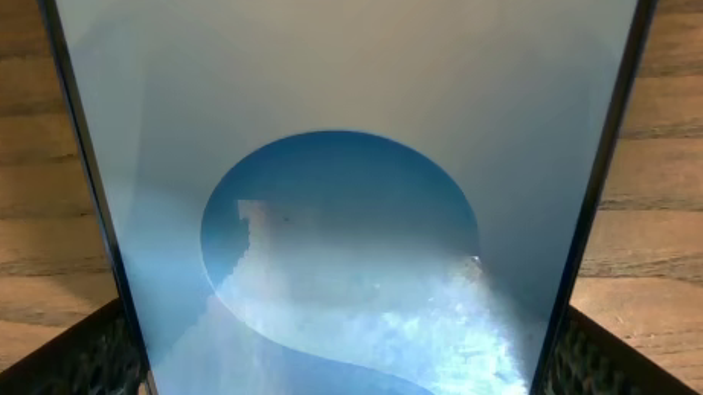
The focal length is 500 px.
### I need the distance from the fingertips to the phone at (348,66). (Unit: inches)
2.2 inches.

